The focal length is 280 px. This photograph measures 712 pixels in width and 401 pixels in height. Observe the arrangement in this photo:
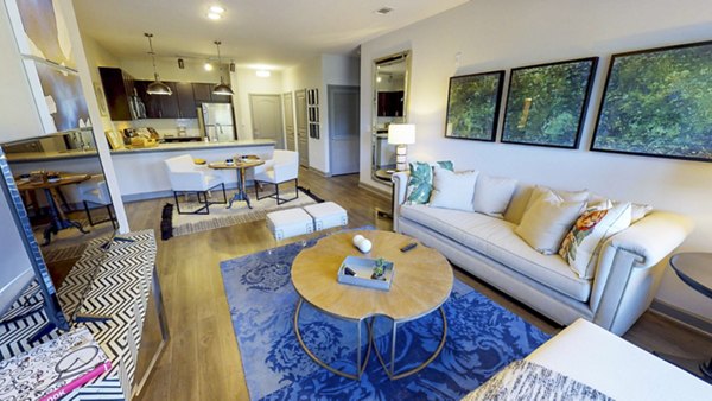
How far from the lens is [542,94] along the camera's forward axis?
8.43 ft

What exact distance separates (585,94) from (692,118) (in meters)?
0.65

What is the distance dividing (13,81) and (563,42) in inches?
136

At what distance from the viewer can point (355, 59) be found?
618cm

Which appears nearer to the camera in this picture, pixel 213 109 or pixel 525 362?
pixel 525 362

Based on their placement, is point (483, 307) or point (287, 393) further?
point (483, 307)

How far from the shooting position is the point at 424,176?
3.13 m

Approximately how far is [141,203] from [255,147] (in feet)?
6.84

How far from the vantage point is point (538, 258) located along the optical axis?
2037mm

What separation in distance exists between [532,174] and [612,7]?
4.55 ft

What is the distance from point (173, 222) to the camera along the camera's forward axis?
383 cm

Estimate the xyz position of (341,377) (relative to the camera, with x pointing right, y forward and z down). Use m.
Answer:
(-0.08, 1.60, 1.01)

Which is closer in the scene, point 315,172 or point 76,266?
point 76,266

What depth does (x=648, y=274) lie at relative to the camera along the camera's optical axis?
69.7 inches

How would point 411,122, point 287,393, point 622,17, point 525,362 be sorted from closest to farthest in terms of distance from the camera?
point 525,362, point 287,393, point 622,17, point 411,122

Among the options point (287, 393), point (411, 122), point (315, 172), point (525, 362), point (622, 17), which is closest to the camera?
point (525, 362)

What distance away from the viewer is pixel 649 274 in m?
1.79

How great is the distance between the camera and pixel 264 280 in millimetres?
2514

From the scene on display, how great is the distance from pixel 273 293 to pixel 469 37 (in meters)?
3.39

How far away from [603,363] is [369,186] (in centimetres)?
450

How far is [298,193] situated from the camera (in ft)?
16.6

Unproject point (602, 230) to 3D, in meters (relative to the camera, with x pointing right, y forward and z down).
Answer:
(1.58, 1.80, 0.19)

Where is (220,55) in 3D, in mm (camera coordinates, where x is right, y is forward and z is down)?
(-2855, 5895, -3054)
